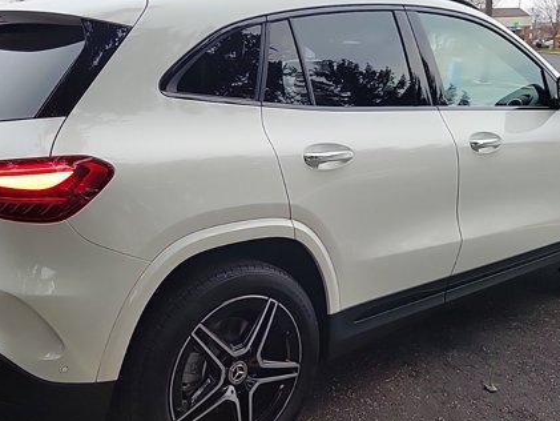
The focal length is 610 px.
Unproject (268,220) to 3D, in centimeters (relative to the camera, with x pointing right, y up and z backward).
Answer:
(-4, -4, -217)

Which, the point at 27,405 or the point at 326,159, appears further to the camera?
the point at 326,159

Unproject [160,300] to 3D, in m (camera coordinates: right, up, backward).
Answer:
(-0.40, -0.30, -2.01)

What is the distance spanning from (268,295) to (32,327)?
2.67 feet

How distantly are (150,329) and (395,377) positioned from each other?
1498 mm

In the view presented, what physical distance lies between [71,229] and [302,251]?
3.00ft

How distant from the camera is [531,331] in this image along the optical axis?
3.52 m

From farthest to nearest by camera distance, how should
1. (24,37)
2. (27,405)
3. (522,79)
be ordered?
(522,79) > (24,37) > (27,405)

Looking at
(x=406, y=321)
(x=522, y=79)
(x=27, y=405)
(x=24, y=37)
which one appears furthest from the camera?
(x=522, y=79)

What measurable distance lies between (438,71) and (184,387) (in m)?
1.85

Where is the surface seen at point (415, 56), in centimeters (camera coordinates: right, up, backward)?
(62, 71, -285)

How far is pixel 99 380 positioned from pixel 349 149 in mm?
1236

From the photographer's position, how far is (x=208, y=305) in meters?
2.07

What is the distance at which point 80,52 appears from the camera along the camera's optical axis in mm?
1973

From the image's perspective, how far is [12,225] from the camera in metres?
1.76

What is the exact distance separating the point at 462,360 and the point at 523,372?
30cm

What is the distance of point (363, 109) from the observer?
256 centimetres

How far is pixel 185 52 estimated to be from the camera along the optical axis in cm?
210

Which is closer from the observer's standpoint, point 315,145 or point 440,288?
point 315,145

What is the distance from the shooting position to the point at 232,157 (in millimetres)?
2082

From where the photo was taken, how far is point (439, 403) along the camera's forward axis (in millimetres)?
2799

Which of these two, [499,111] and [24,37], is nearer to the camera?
[24,37]

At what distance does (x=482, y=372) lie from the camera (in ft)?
10.1
